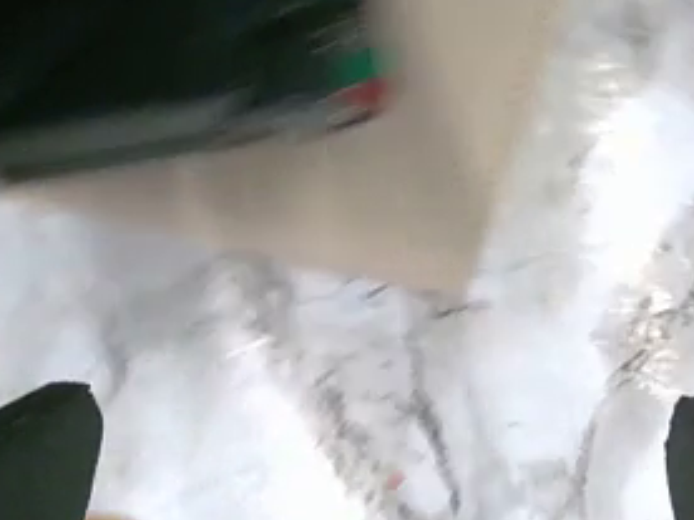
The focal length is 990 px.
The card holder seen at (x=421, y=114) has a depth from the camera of 217 millimeters.
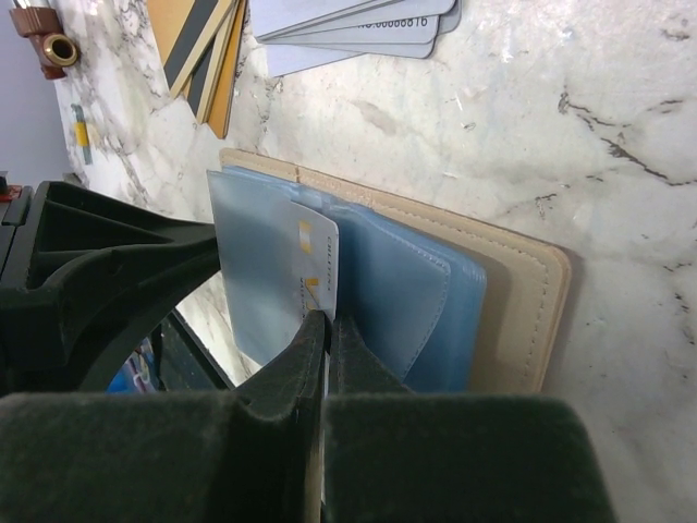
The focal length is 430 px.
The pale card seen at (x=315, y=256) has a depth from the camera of 147 millimeters.
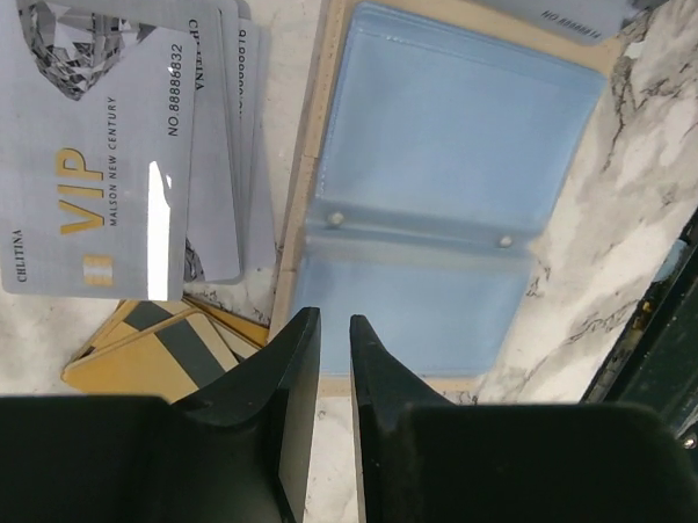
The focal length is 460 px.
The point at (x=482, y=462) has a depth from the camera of 30 millimeters.
